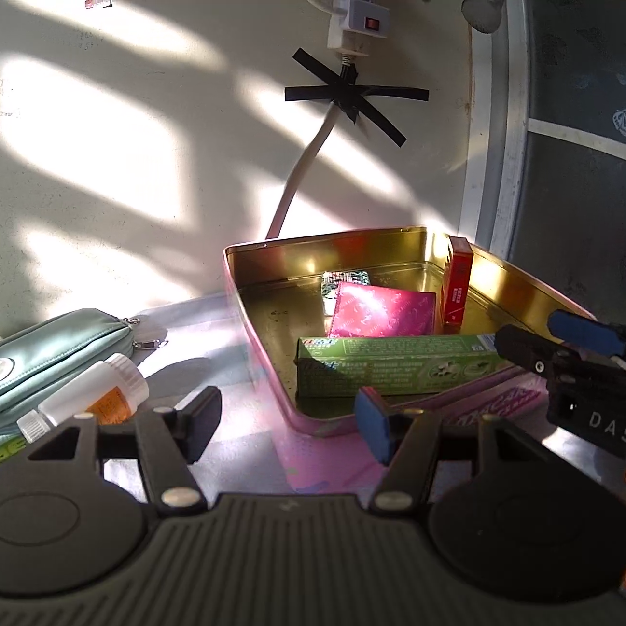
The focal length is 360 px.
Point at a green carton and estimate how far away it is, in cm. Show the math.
Position in the image: (397, 364)
Endpoints: (399, 336), (400, 394)
Span in pixels = √((400 - 399)² + (394 - 336)²) = 58 px
True span ≈ 4.7 cm
Distance = focal length · true span / span in pixels = 360 · 4.7 / 58 = 29.2 cm
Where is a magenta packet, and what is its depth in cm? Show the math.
Position in the image: (383, 311)
Endpoints: (334, 309), (435, 314)
Span in pixels = √((435 - 334)² + (314 - 309)²) = 101 px
True span ≈ 9.7 cm
Distance = focal length · true span / span in pixels = 360 · 9.7 / 101 = 34.6 cm
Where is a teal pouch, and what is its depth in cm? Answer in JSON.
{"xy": [30, 357], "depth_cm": 25.9}
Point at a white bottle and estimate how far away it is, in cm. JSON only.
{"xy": [88, 397], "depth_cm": 22.4}
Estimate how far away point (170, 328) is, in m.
0.40
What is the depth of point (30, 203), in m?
0.33
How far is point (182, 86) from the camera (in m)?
0.34
